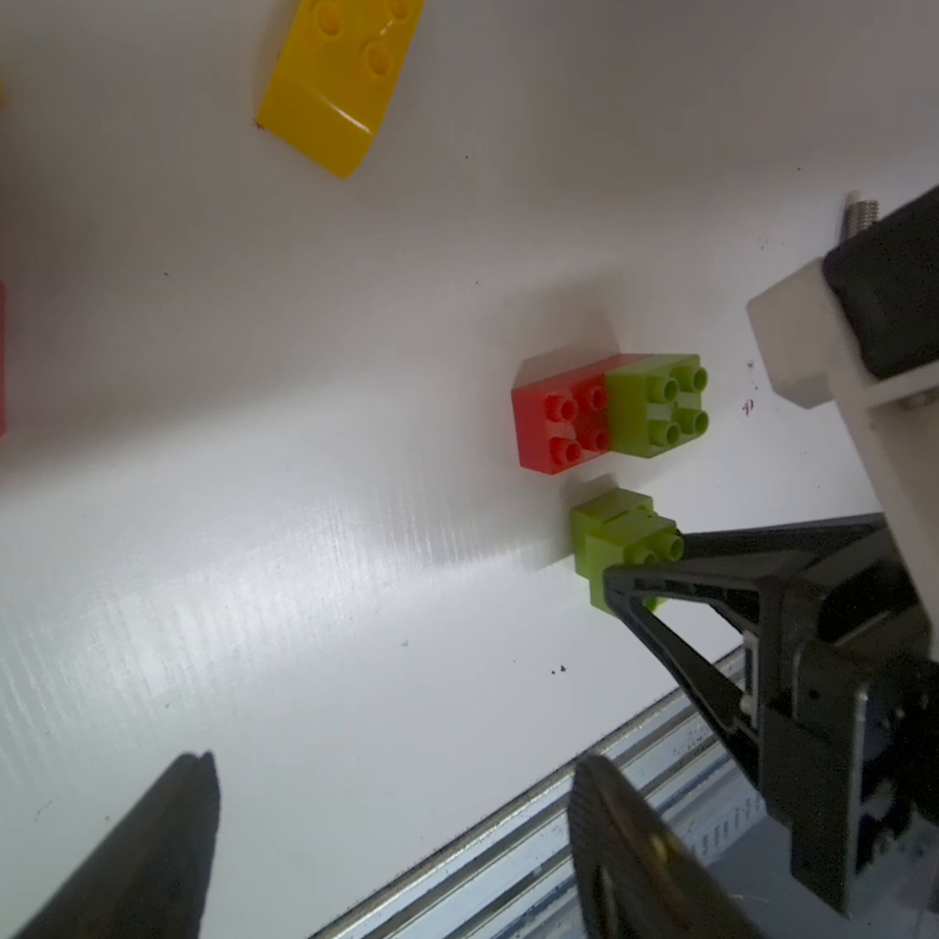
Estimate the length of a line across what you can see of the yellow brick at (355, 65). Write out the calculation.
Actual span ≈ 3.2 cm
Edge pixels: (285, 40), (397, 81)
Apparent span = √((397 - 285)² + (81 - 40)²) = 119 px
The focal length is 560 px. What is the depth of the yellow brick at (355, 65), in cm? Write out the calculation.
Distance from the camera = focal length × actual span / apparent span = 560 × 3.2 / 119 = 15.1 cm
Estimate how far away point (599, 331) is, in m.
0.237
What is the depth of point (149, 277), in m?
0.160
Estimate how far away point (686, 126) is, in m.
0.239
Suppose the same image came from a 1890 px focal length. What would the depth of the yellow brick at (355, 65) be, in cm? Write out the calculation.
Distance from the camera = focal length × actual span / apparent span = 1890 × 3.2 / 119 = 50.8 cm
